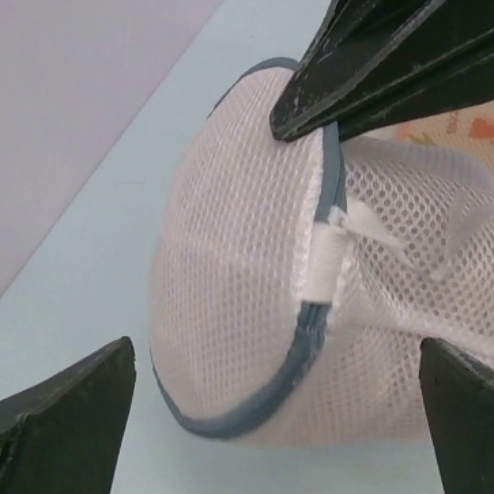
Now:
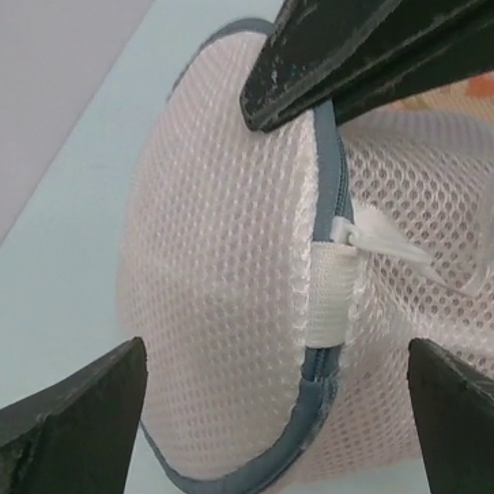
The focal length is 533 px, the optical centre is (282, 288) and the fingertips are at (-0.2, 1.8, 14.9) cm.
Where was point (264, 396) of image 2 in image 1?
[267, 339]
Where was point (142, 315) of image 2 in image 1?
[173, 282]
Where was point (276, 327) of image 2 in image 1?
[281, 284]
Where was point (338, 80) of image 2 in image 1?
[342, 107]
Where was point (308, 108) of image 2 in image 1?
[319, 126]
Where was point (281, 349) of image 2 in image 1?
[284, 301]
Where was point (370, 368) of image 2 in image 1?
[354, 340]
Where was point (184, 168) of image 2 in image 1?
[221, 167]
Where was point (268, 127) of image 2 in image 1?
[289, 138]
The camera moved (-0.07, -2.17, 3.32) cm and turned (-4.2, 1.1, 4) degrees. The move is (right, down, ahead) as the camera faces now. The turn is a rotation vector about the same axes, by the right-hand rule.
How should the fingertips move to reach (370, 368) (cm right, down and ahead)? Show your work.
In image 1: (354, 340)
Lens distortion: small
Without the rotation = (354, 340) rotated by (4.2, -1.1, -4) degrees = (345, 296)
Shift in y = 296 - 368 = -72 px
Pixels from centre = 296 - 288 = 8 px
Depth = (focal length · move down - pixels from centre · move ahead) / shift = (533 · (-2.17) - 8 · 3.32) / (-72) = (-1156.61 - 26.56) / (-72) = -1183.17 / (-72) = 16.4 cm
Right of the camera = (x - centre x) · depth / focal length = (370 - 282) · 16.4 / 533 = 2.7 cm
Down from the camera = (y - centre y) · depth / focal length = (368 - 288) · 16.4 / 533 = 2.5 cm
From the fingertips = (right, down, depth) - fingertips = (2.7, 2.5, 16.4) - (-0.2, 1.8, 14.9) = (2.9, 0.7, 1.5) cm
Between the fingers? maybe
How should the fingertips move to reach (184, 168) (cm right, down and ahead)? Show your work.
In image 1: (221, 167)
Lens distortion: small
Without the rotation = (221, 167) rotated by (4.2, -1.1, -4) degrees = (199, 130)
Shift in y = 130 - 168 = -38 px
Pixels from centre = 130 - 288 = -158 px
Depth = (focal length · move down - pixels from centre · move ahead) / shift = (533 · (-2.17) - (-158) · 3.32) / (-38) = (-1156.61 - (-524.56)) / (-38) = -632.05 / (-38) = 16.6 cm
Right of the camera = (x - centre x) · depth / focal length = (184 - 282) · 16.6 / 533 = -3.1 cm
Down from the camera = (y - centre y) · depth / focal length = (168 - 288) · 16.6 / 533 = -3.7 cm
From the fingertips = (right, down, depth) - fingertips = (-3.1, -3.7, 16.6) - (-0.2, 1.8, 14.9) = (-2.9, -5.5, 1.7) cm
Between the fingers? no
